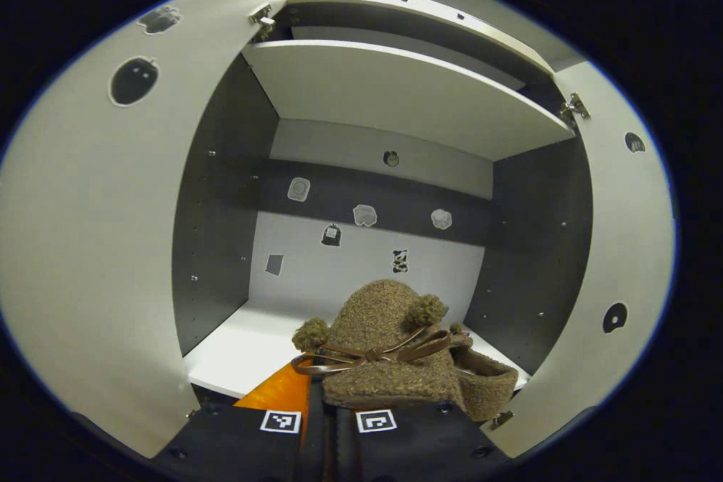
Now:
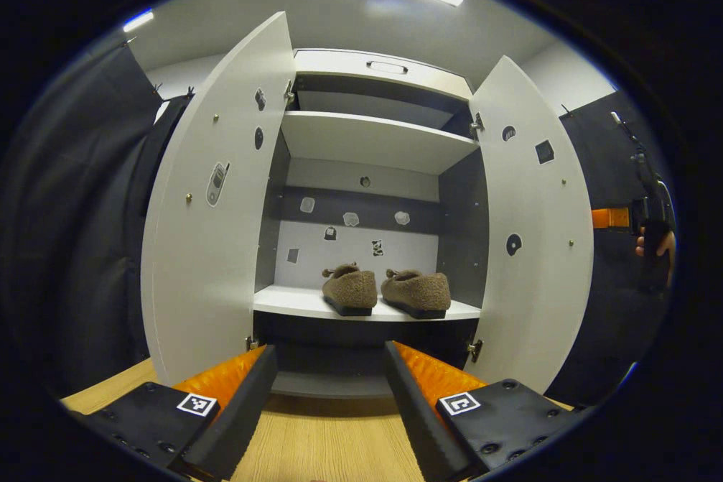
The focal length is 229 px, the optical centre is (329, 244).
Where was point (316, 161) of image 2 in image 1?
[317, 124]
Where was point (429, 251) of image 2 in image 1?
[470, 270]
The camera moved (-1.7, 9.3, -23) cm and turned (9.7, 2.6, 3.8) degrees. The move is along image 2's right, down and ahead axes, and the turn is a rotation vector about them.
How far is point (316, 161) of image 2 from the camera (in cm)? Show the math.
Same point in image 1: (317, 124)
Lens distortion: too large to triangulate
Depth by eye ~ 65.0 cm
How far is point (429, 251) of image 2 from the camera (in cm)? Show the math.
Same point in image 1: (470, 270)
Lens distortion: too large to triangulate
Depth by eye ~ 67.5 cm
